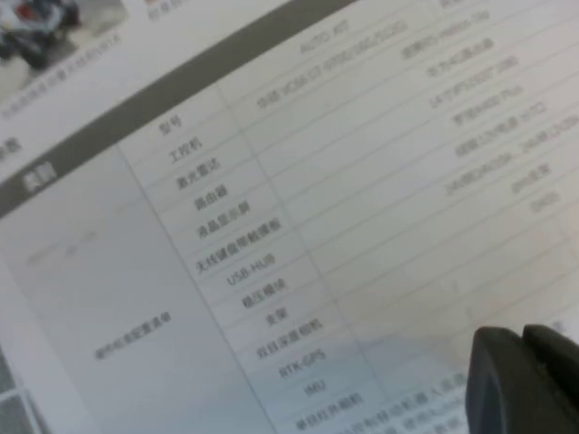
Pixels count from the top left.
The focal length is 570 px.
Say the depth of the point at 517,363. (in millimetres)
approx. 93 mm
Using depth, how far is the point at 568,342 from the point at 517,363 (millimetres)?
approx. 16 mm
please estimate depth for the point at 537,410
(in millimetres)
approx. 79 mm
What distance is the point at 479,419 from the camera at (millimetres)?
approx. 105 mm
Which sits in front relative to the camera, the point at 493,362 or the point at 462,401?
the point at 493,362
